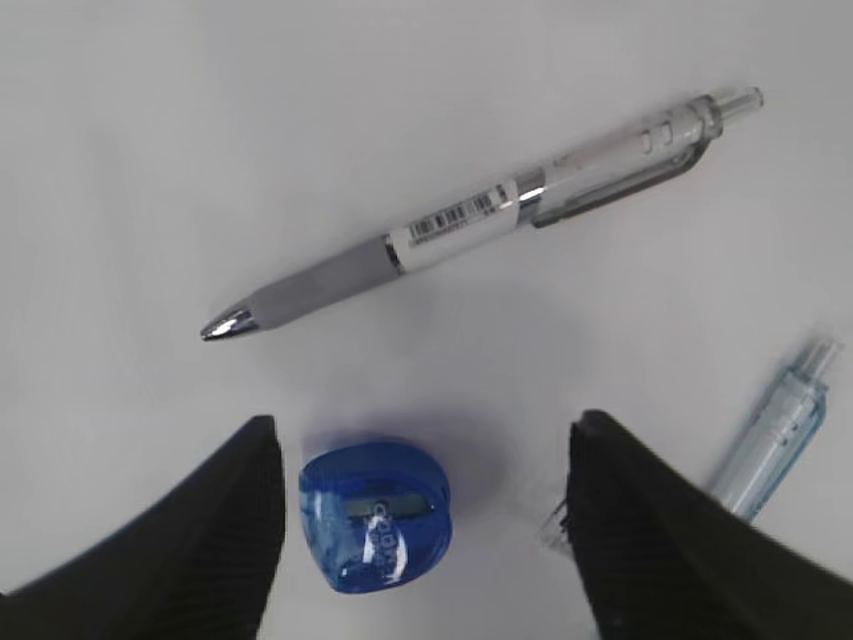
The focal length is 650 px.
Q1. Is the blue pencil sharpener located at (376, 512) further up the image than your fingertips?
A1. no

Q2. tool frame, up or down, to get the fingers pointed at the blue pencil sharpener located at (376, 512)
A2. down

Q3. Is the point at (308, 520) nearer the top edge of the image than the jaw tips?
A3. no

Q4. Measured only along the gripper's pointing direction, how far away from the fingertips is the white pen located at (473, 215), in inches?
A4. 2.1 in

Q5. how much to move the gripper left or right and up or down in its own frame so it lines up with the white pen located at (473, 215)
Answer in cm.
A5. right: 1.4 cm, up: 2.5 cm

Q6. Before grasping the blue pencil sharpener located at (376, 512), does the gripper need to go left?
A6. yes

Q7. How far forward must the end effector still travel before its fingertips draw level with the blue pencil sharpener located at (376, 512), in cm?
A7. 3.1 cm

